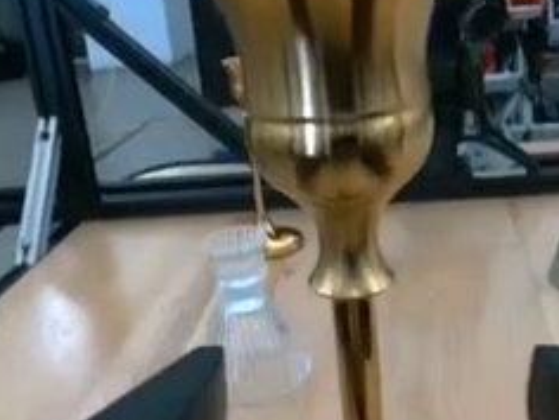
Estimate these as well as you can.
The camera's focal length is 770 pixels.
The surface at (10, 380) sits 49.5 centimetres from the camera.
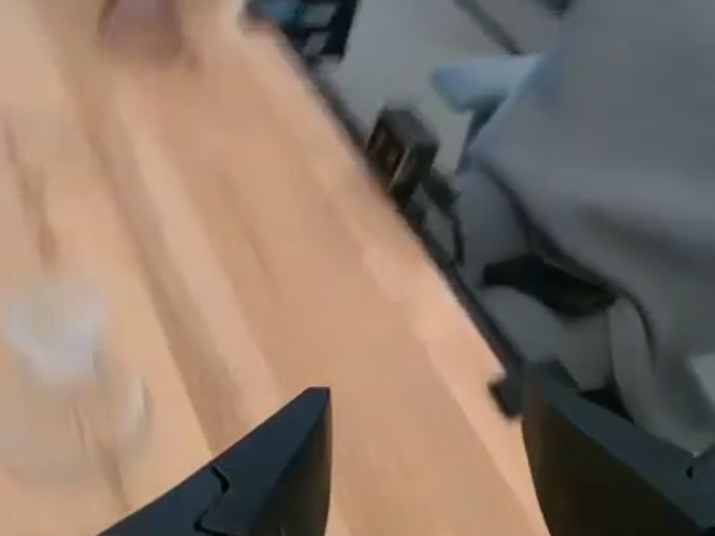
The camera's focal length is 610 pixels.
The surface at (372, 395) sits 33.4 centimetres from the camera.
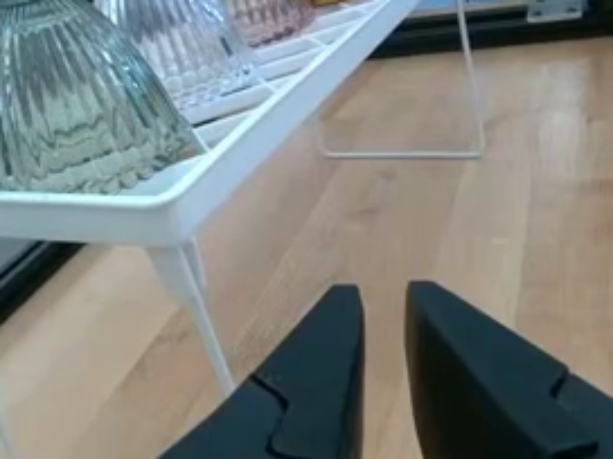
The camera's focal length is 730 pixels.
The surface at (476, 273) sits 38.8 centimetres from the camera.
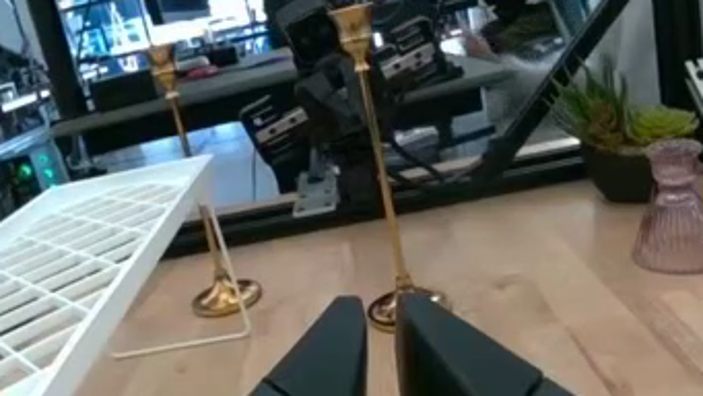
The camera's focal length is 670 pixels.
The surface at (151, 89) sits 111.4 centimetres from the camera.
